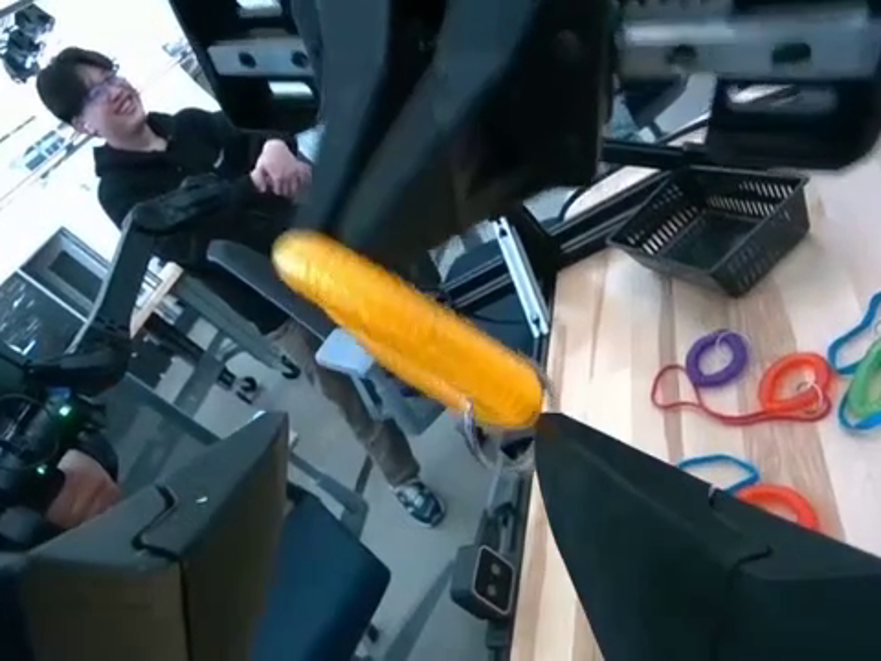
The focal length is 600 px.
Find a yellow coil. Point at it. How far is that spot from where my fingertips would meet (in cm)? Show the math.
Where the fingertips would meet: at (415, 435), depth ≈ 10.9 cm
Yellow coil: at (426, 346), depth ≈ 9.8 cm
Forward = object depth - fingertip depth = 9.8 - 10.9 = -1.1 cm
Right of the fingertips ≈ 0.1 cm
Down from the fingertips ≈ -1.6 cm
Straight-line distance = √(forward² + right² + down²) = √((-1.1)² + 0.1² + (-1.6)²) = 1.9 cm
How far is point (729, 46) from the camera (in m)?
0.124
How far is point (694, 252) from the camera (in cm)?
59.8
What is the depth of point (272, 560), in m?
0.094
